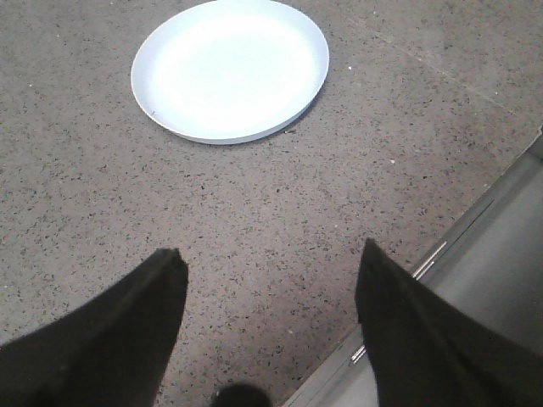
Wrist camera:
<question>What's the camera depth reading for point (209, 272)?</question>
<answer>approximately 30.0cm</answer>
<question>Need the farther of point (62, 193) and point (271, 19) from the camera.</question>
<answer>point (271, 19)</answer>
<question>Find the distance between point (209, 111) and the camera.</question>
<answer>approximately 37.7cm</answer>
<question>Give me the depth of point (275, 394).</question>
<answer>approximately 25.5cm</answer>
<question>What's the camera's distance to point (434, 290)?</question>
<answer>approximately 29.0cm</answer>
